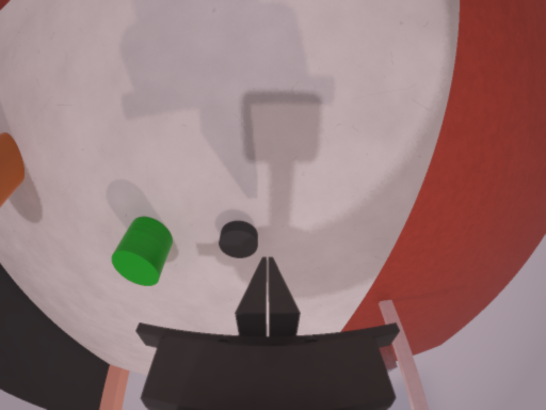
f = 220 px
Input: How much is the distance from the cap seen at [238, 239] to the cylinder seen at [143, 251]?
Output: approximately 67 millimetres
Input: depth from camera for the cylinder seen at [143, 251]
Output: approximately 130 millimetres
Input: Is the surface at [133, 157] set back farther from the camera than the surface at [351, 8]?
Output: yes
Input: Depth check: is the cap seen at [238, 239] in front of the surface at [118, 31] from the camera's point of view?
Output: no
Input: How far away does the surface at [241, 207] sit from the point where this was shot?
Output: approximately 153 millimetres
